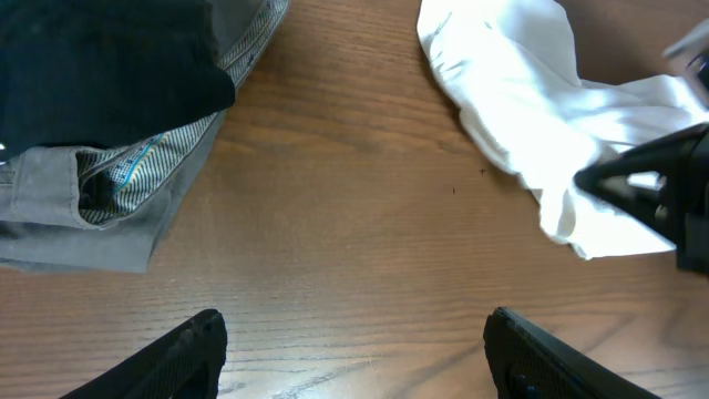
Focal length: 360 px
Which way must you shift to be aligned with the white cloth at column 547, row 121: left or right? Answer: Right
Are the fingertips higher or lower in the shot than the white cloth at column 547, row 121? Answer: Lower
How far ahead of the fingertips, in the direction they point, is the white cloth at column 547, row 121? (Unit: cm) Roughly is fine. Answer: 26 cm
